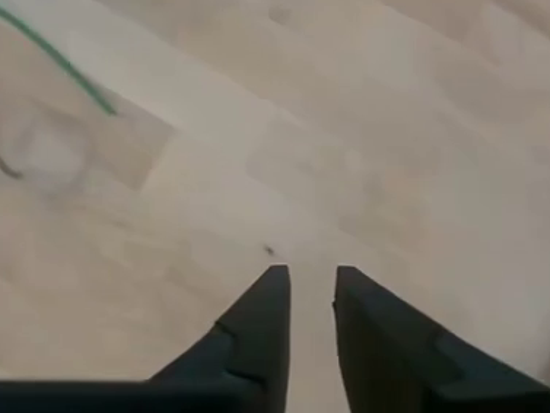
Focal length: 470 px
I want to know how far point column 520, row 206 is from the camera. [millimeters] 299
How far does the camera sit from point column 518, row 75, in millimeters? 303
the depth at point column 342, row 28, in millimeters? 307
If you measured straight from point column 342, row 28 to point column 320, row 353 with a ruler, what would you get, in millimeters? 209
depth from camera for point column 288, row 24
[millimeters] 309
